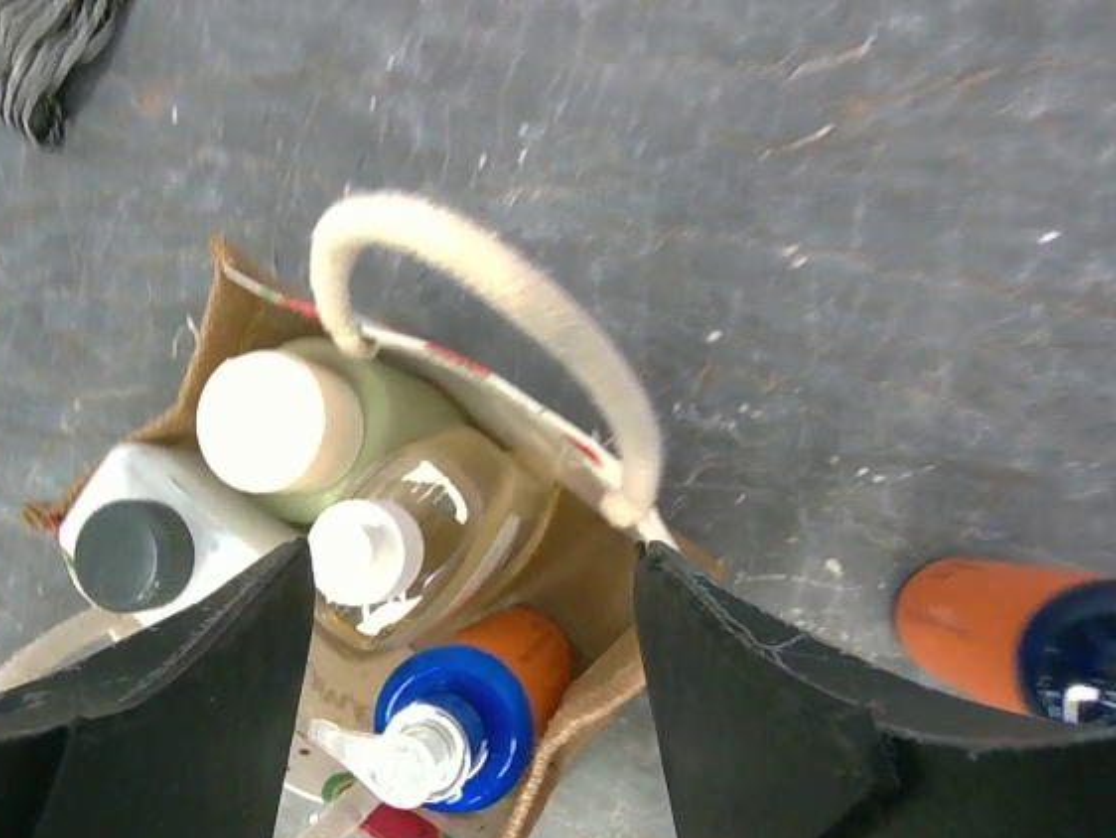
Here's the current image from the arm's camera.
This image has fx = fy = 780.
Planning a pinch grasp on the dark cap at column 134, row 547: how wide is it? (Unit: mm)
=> It's about 37 millimeters across.
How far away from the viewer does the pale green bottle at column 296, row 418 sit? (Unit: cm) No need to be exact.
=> The pale green bottle at column 296, row 418 sits about 25 centimeters away.
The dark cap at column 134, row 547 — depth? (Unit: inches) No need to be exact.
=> The dark cap at column 134, row 547 sits about 9 inches away.
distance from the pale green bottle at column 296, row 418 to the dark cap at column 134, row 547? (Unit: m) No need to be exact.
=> Estimated: 0.06 meters.
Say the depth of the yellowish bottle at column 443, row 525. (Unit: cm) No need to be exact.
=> It's about 24 centimeters away.
